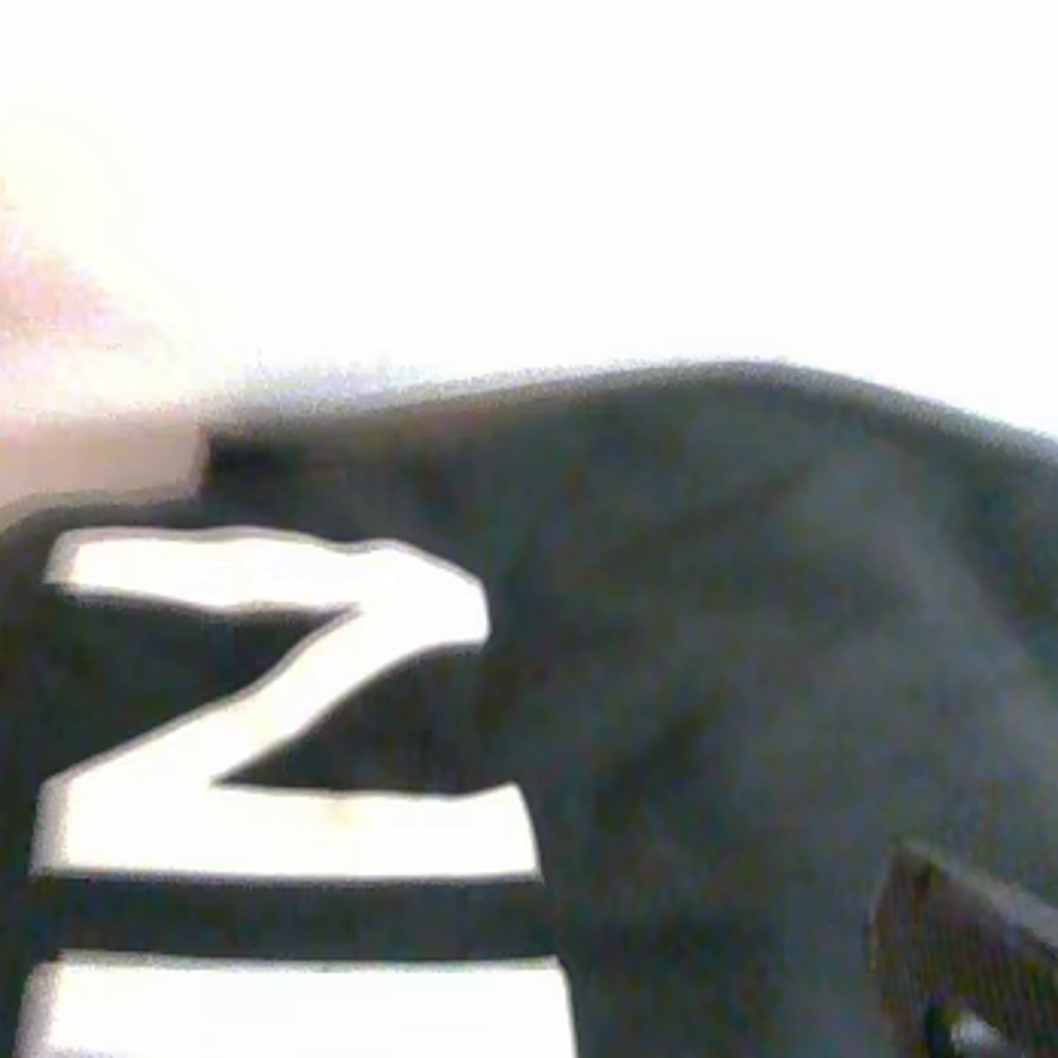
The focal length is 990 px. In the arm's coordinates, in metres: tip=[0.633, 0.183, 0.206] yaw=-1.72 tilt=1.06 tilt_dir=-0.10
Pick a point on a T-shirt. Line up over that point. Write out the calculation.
T-shirt: at (472, 719)
Spot straight below the gripper: (427, 1015)
Offset right in the image ≈ 0.009 m
Offset up in the image ≈ 0.044 m
Image right, in the arm's axes = (cos(yaw), sin(yaw)) = (cos(-1.72), sin(-1.72)) = (-0.149, -0.989)
Image up, in the arm's axes = (-sin(yaw), cos(yaw)) = (0.989, -0.149)
Move = offset right · image right + offset up · image up = 0.009 · (-0.149, -0.989) + 0.044 · (0.989, -0.149) = (0.042, -0.015) m
Target = tip + move = (0.633, 0.183) + (0.042, -0.015) = (0.675, 0.168) m
Distance to move = √(0.042² + (-0.015)²) = 0.045 m
Lined up to begin with (within 0.02 m)? 0.045 ≥ 0.02, so no
